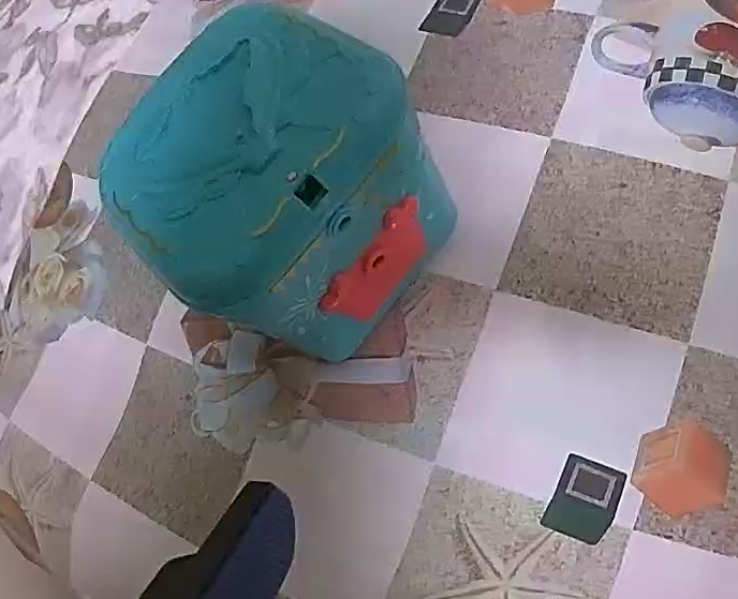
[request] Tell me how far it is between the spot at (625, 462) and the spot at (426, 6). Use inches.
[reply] Measured in 3D, the distance from the spot at (625, 462) to the spot at (426, 6) is 8.1in.
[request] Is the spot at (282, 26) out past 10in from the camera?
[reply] Nope
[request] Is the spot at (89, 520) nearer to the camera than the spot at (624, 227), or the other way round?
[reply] Of the spot at (89, 520) and the spot at (624, 227), the one nearer the lens is the spot at (624, 227).
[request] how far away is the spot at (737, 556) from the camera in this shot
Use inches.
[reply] From where the picture was taken, the spot at (737, 556) is about 6.4in away.
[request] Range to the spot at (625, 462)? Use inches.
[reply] The depth of the spot at (625, 462) is 7.3in.
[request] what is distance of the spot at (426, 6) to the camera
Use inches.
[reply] Measured from the camera, the spot at (426, 6) is 10.7in away.
